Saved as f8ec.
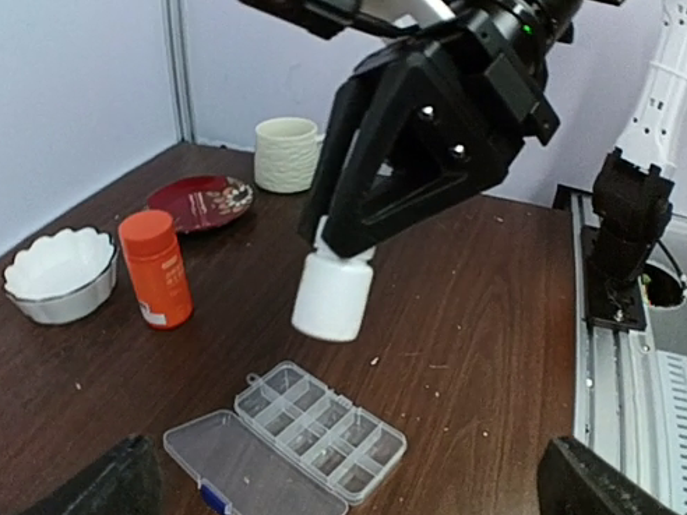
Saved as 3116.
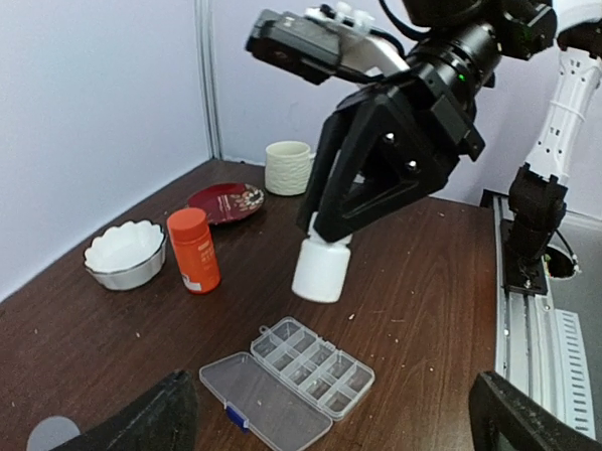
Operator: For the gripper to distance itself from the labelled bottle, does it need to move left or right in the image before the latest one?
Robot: right
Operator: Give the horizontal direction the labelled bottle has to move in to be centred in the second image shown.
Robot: right
